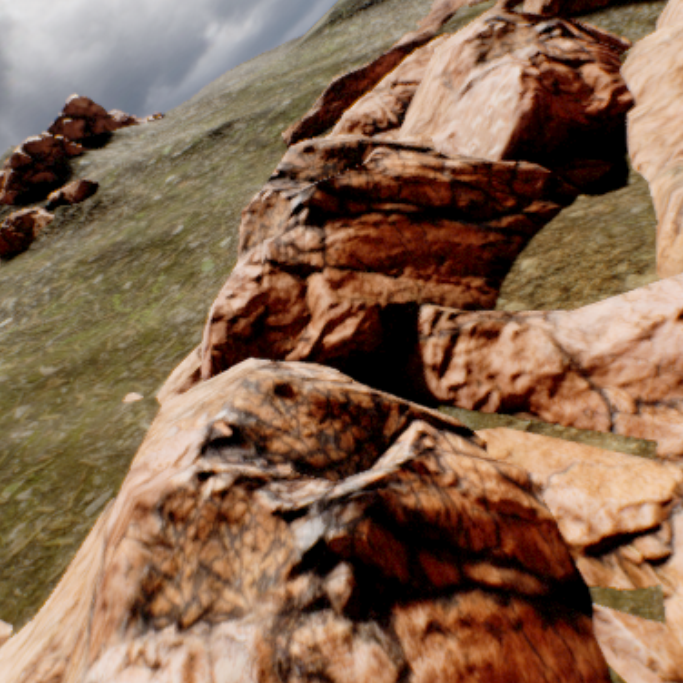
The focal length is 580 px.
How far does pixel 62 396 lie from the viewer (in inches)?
1179

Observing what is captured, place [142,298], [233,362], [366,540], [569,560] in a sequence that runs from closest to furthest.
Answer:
[366,540] → [569,560] → [233,362] → [142,298]

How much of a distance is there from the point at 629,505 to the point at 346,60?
2279 inches

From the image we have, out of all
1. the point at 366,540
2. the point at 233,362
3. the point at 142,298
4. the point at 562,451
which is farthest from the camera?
the point at 142,298

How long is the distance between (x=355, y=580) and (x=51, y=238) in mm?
55283

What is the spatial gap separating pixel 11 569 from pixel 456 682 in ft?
60.5

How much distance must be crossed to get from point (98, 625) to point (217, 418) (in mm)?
4826

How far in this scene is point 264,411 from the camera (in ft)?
48.4

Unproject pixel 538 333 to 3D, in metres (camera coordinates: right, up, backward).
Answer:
(6.05, 0.36, -18.54)

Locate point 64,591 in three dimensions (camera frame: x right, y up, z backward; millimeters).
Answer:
(-8192, -7230, -17500)

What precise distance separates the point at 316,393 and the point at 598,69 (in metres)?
23.3

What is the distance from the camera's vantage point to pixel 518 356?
18552mm

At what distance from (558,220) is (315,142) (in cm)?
1194

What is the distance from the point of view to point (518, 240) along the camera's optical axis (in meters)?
23.9

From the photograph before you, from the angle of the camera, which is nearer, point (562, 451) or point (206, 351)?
point (562, 451)

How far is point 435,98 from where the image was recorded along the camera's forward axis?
113 feet

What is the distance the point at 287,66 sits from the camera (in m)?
72.8

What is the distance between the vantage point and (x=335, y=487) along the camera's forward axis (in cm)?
1245

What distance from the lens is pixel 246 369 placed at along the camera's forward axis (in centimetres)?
1636

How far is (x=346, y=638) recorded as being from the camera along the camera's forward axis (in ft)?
33.5

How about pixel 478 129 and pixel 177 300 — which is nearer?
pixel 478 129

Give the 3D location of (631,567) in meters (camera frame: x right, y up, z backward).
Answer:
(6.23, -4.80, -13.71)

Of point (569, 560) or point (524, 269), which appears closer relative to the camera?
point (569, 560)
